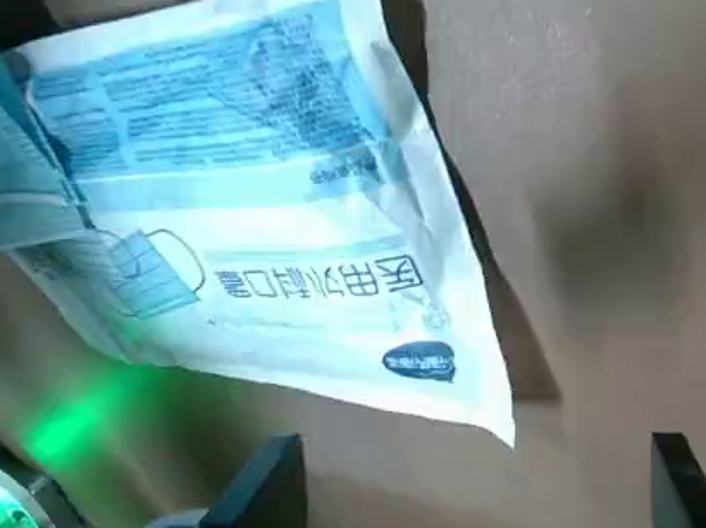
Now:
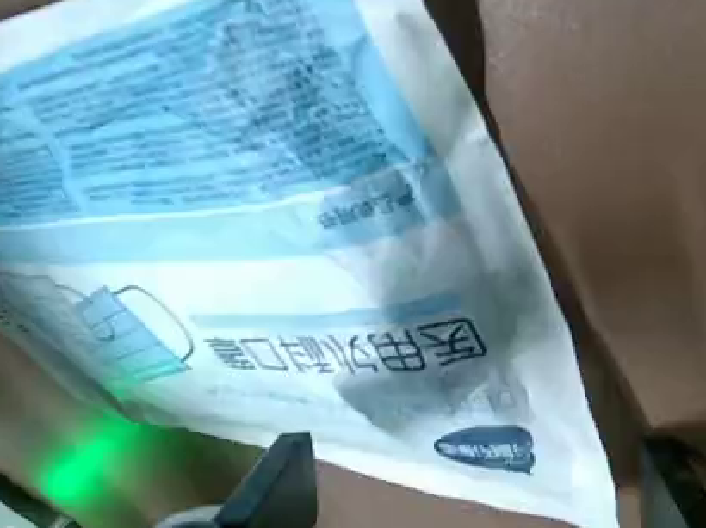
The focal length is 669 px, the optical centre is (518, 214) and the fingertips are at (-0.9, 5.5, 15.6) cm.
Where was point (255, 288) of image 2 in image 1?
[257, 234]
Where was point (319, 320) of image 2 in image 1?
[304, 255]
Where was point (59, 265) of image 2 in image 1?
[103, 213]
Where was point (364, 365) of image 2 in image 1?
[334, 291]
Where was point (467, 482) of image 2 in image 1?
[405, 394]
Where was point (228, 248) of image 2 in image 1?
[239, 203]
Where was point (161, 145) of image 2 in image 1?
[202, 120]
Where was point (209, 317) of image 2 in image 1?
[220, 253]
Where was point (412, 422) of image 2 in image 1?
[366, 339]
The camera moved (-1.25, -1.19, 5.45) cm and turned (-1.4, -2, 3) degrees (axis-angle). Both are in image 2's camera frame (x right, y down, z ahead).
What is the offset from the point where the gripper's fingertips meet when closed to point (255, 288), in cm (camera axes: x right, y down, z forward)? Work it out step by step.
In image 1: (257, 234)
Lens distortion: small
Corrected for the turn = (257, 234) rotated by (1.4, 2, -3) degrees = (285, 230)
Parallax in y = 230 - 288 = -58 px
Pixels from centre = 230 - 214 = 16 px
Depth = (focal length * move down - pixels from centre * move ahead) / parallax = (669 * (-1.19) - 16 * 5.45) / (-58) = (-796.11 - 87.2) / (-58) = -883.31 / (-58) = 15.2 cm
Right of the camera = (x - centre x) * depth / focal length = (255 - 518) * 15.2 / 669 = -6.0 cm
Down from the camera = (y - centre y) * depth / focal length = (288 - 214) * 15.2 / 669 = 1.7 cm
Offset = (right, down, depth) - fingertips = (-6.0, 1.7, 15.2) - (-0.9, 5.5, 15.6) = (-5.1, -3.8, -0.4) cm
Would closing now pinch that exact spot? no
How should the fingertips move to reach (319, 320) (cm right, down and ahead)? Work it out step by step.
In image 1: (304, 255)
Lens distortion: small
Corrected for the turn = (304, 255) rotated by (1.4, 2, -3) degrees = (332, 249)
Parallax in y = 249 - 320 = -71 px
Pixels from centre = 249 - 214 = 35 px
Depth = (focal length * move down - pixels from centre * move ahead) / parallax = (669 * (-1.19) - 35 * 5.45) / (-71) = (-796.11 - 190.75) / (-71) = -986.86 / (-71) = 13.9 cm
Right of the camera = (x - centre x) * depth / focal length = (319 - 518) * 13.9 / 669 = -4.1 cm
Down from the camera = (y - centre y) * depth / focal length = (320 - 214) * 13.9 / 669 = 2.2 cm
Offset = (right, down, depth) - fingertips = (-4.1, 2.2, 13.9) - (-0.9, 5.5, 15.6) = (-3.2, -3.3, -1.7) cm
Would closing now pinch that exact spot? no
